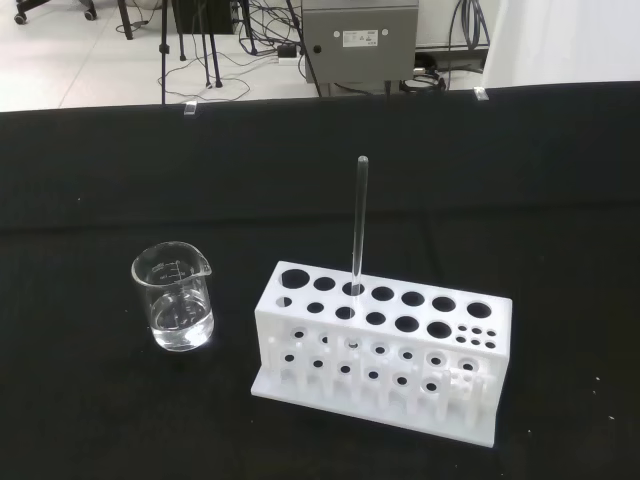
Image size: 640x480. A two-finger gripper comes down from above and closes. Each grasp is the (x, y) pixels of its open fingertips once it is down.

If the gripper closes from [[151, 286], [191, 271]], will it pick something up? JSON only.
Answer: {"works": false, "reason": "too_narrow"}

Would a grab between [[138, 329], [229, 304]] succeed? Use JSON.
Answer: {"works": false, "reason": "slips"}

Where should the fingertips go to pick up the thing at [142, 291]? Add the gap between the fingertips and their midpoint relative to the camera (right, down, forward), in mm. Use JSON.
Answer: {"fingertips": [[128, 295], [218, 272]], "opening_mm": 90, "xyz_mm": [-149, 43, 616]}

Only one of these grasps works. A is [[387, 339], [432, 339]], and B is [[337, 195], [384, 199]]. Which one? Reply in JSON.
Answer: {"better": "B", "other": "too_narrow"}

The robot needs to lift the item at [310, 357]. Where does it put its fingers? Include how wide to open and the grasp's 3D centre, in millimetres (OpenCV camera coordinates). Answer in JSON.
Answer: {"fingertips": [[370, 206], [374, 177]], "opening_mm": 38, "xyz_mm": [39, -39, 481]}

